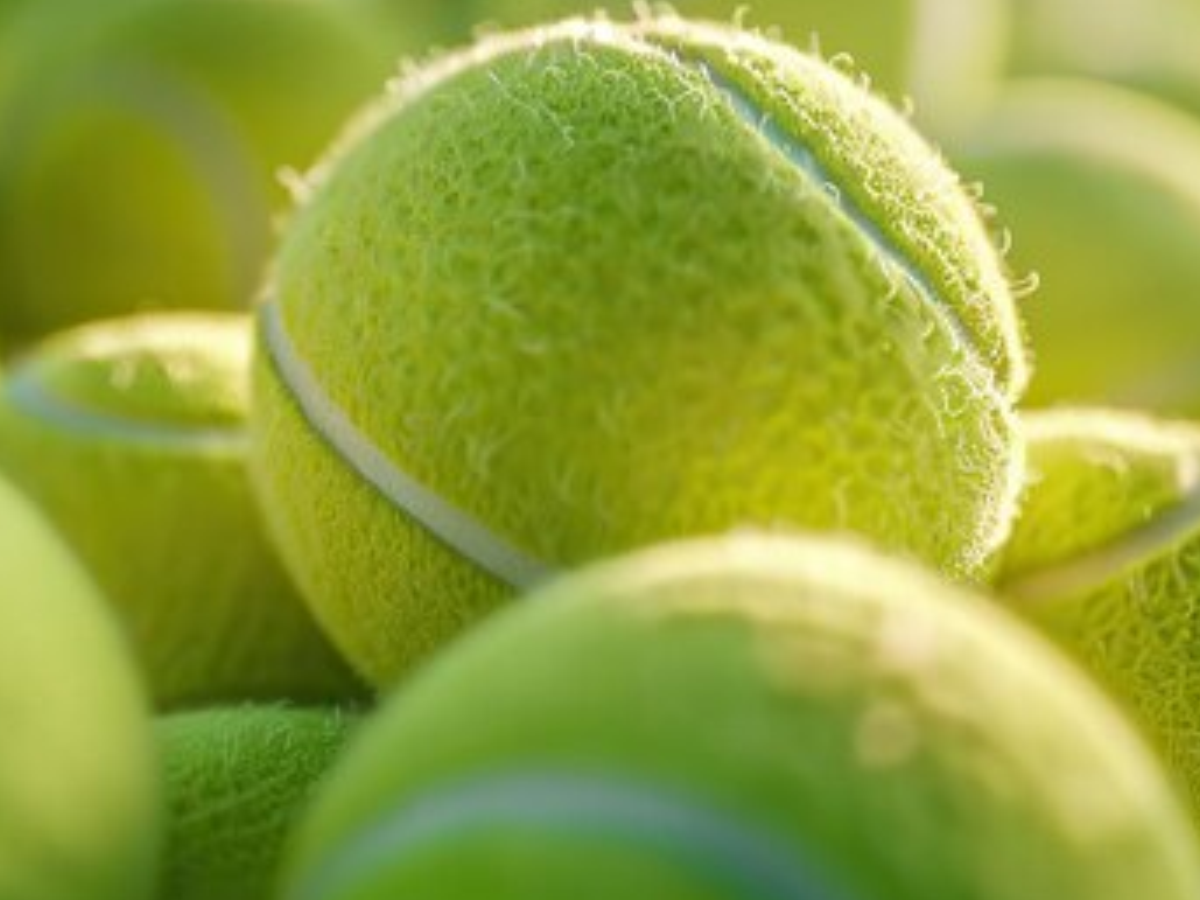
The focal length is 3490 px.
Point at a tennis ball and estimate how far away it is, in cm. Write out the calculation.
Position in the image: (620, 327)
Endpoints: (257, 390), (998, 264)
Span in pixels = sqrt((998 - 257)**2 + (390 - 264)**2) = 752 px
Actual span ~ 6.6 cm
Depth = focal length * actual span / span in pixels = 3490 * 6.6 / 752 = 30.6 cm
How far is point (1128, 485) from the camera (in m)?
0.330
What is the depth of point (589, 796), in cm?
25.0
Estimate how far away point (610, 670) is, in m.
0.255
